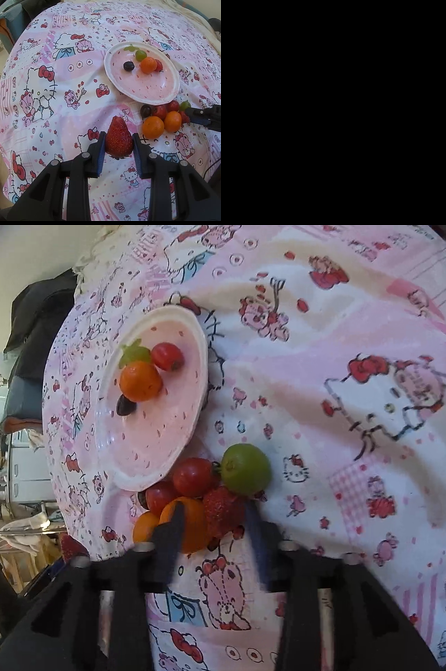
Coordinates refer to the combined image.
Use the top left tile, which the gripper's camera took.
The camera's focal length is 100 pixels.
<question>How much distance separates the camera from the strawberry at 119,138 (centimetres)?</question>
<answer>9.7 cm</answer>
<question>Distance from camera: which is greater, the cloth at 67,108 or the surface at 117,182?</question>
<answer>the cloth at 67,108</answer>
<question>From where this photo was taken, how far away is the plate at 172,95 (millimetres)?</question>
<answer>208 mm</answer>
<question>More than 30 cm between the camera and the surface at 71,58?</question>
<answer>nope</answer>
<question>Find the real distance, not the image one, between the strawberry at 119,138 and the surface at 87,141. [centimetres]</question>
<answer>8.6 cm</answer>
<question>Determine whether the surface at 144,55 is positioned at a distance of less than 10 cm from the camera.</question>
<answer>nope</answer>
